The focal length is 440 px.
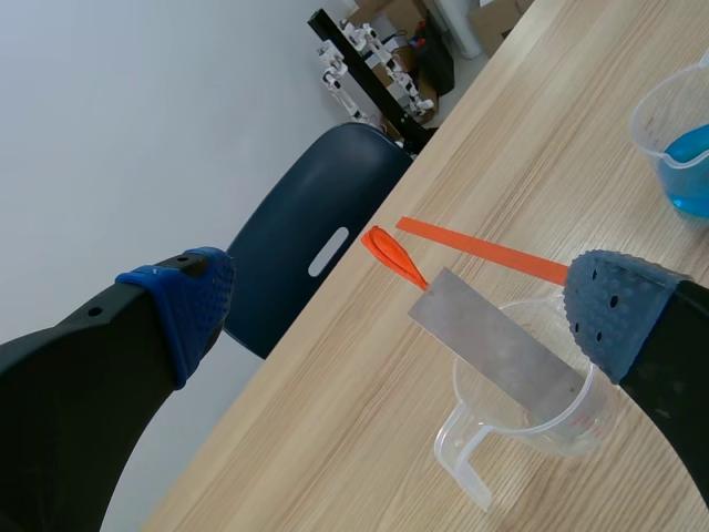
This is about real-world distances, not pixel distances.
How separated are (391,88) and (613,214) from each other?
1.89m

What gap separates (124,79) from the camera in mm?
1126

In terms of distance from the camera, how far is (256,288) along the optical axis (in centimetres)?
74.8

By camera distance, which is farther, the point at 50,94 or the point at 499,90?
the point at 50,94

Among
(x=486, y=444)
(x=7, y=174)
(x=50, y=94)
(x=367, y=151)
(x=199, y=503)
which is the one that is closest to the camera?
(x=486, y=444)

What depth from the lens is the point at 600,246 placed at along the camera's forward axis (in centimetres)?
38.0

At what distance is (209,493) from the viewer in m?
0.54

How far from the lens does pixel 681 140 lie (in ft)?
1.15

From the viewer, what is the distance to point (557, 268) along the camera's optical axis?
0.40 metres

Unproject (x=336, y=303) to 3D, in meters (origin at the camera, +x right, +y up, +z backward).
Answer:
(-0.029, -0.040, -0.589)

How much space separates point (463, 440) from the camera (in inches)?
11.16

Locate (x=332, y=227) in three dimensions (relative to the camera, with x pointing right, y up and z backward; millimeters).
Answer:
(-45, 83, -786)

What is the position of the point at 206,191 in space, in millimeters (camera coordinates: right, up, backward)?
(-431, 235, -1236)

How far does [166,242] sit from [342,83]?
3.876 feet

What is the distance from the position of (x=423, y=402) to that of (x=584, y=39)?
50.5 cm

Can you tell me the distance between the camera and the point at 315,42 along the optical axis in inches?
74.97

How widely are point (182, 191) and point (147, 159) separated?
114mm

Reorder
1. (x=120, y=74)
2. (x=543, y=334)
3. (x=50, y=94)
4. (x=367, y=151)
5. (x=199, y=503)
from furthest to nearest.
(x=120, y=74), (x=50, y=94), (x=367, y=151), (x=199, y=503), (x=543, y=334)

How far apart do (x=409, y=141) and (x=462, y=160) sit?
1608 millimetres

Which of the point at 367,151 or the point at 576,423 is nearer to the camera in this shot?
the point at 576,423

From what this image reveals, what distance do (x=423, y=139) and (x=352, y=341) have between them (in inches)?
68.94

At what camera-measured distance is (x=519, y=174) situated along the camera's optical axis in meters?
0.50

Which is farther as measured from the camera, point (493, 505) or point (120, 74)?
point (120, 74)
